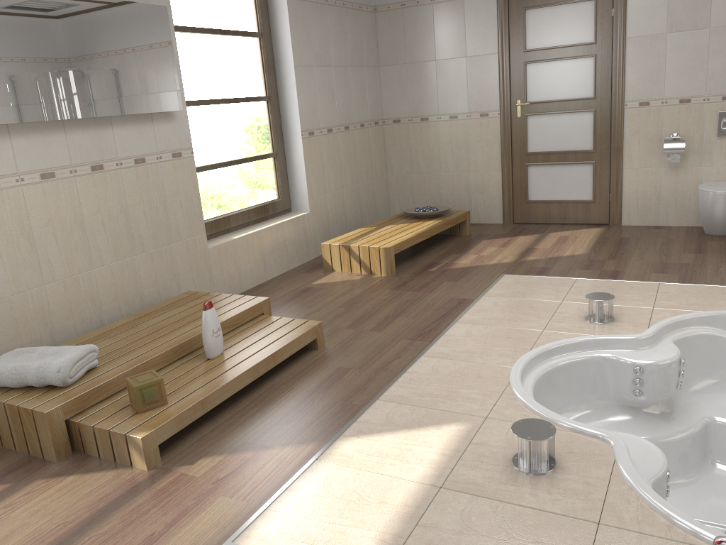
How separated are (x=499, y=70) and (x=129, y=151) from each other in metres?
3.51

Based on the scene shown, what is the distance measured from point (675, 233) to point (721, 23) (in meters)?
1.64

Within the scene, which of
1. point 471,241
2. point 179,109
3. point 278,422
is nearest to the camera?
point 278,422

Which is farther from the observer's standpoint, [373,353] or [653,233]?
[653,233]

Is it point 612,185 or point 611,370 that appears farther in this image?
point 612,185

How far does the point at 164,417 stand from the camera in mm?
2461

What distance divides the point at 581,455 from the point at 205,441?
144 centimetres

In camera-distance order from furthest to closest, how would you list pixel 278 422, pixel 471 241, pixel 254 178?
pixel 471 241
pixel 254 178
pixel 278 422

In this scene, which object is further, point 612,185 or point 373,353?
point 612,185

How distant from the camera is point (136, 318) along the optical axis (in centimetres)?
347

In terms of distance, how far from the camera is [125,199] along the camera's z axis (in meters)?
3.61

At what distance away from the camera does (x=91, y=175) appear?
3397 millimetres

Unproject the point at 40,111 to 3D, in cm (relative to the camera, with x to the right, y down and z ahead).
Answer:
(-156, -78, 303)

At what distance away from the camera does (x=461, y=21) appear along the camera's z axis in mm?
5764

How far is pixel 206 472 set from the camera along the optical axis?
2313 mm

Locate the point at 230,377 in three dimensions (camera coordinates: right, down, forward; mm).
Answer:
(-588, 463, 2782)

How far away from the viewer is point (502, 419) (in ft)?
8.21

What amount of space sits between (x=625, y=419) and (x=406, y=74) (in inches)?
162

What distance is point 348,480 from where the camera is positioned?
219 cm

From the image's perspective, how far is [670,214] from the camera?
5383mm

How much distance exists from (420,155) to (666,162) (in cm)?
224

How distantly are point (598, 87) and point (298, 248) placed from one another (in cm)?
291

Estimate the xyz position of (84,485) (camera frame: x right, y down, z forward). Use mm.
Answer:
(-1018, 777, 2301)
